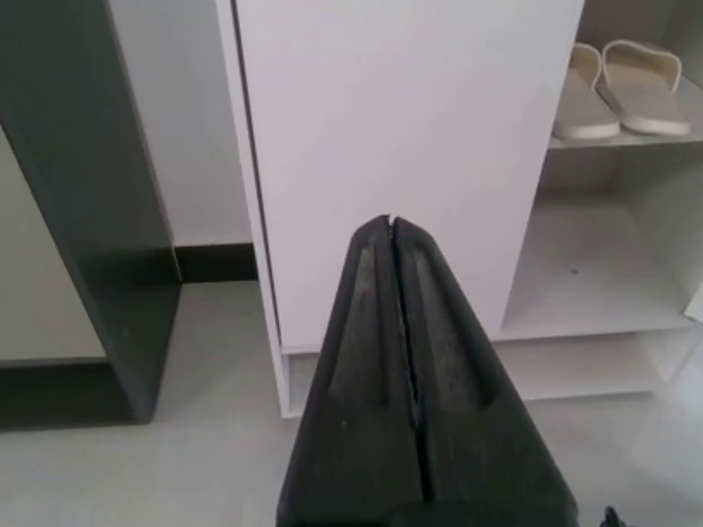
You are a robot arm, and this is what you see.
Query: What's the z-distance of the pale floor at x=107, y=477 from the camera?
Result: 62.1 centimeters
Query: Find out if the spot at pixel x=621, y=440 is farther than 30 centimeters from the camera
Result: yes
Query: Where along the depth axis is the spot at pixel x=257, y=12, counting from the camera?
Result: 36.3 centimeters
